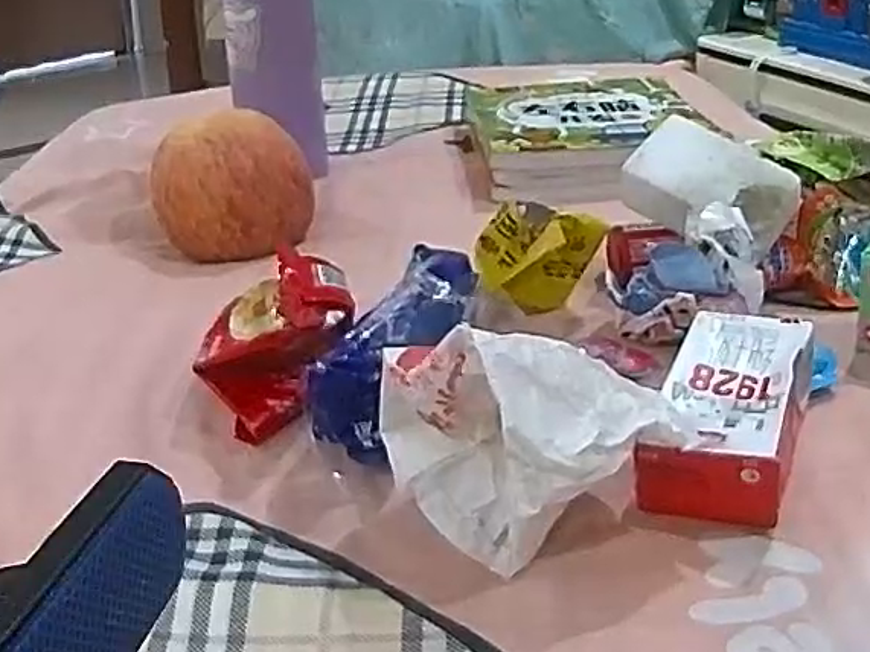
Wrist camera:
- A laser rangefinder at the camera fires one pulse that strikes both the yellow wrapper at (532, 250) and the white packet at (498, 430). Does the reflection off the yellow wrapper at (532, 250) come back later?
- yes
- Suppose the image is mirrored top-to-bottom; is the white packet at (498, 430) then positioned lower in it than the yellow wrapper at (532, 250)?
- no
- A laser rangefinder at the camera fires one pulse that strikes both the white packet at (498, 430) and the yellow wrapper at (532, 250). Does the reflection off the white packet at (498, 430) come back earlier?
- yes
